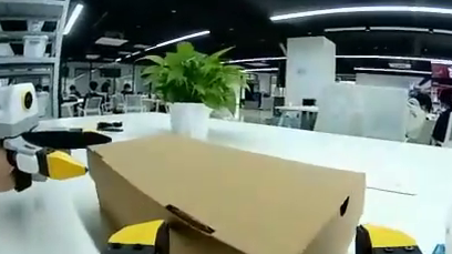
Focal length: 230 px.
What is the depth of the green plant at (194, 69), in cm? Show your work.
Actual size: about 17.5 cm
Opposite edges: (189, 102), (197, 51)
Apparent size = sqrt((197 - 189)^2 + (102 - 51)^2) = 52 px
Depth = focal length * actual size / apparent size = 230 * 17.5 / 52 = 77.4 cm
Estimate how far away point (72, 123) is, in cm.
97.6
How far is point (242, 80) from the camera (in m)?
0.811
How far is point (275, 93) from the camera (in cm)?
528.0
